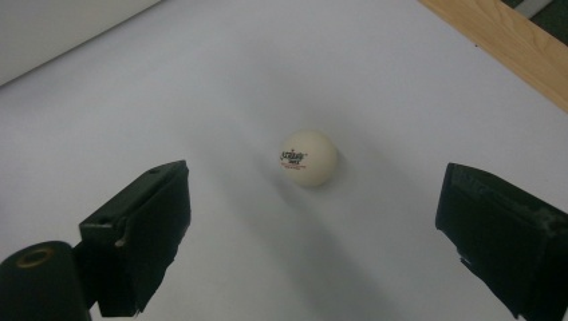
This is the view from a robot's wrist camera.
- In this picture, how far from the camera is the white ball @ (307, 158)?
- Roughly 18.4 centimetres.
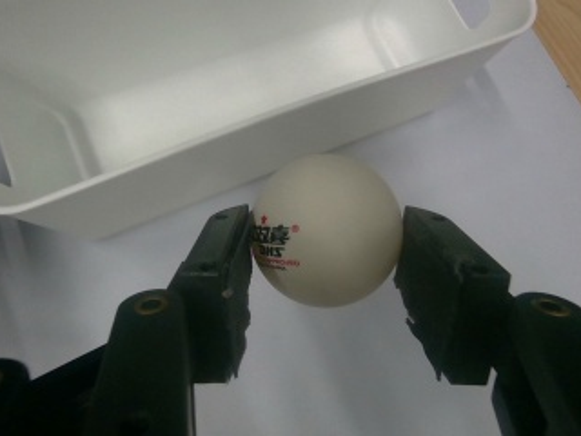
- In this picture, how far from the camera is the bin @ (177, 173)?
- Roughly 18.2 centimetres.
